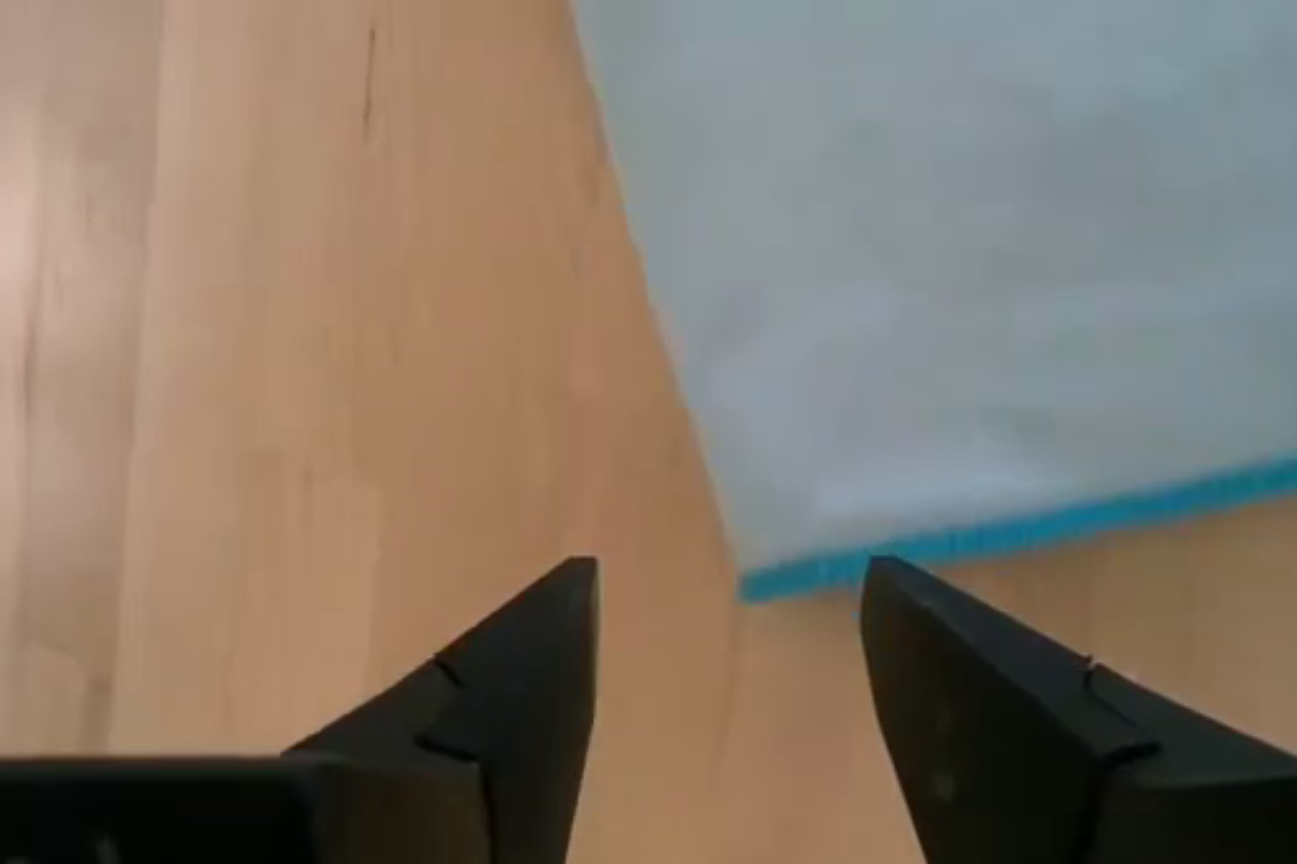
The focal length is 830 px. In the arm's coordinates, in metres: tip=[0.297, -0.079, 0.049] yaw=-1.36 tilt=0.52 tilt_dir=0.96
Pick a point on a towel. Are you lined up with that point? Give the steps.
Towel: at (1046, 238)
Spot straight below the gripper: (811, 569)
Gap right in the image: about 0.042 m
Gap up in the image: about 0.058 m
Image right, in the arm's axes = (cos(yaw), sin(yaw)) = (cos(-1.36), sin(-1.36)) = (0.209, -0.978)
Image up, in the arm's axes = (-sin(yaw), cos(yaw)) = (0.978, 0.209)
Move = gap right * image right + gap up * image up = 0.042 * (0.209, -0.978) + 0.058 * (0.978, 0.209) = (0.066, -0.029) m
New position = tip + move = (0.297, -0.079) + (0.066, -0.029) = (0.363, -0.108) m
Distance to move = sqrt(0.066^2 + (-0.029)^2) = 0.072 m
Lined up (within 0.02 m)? 0.072 >= 0.02, so no
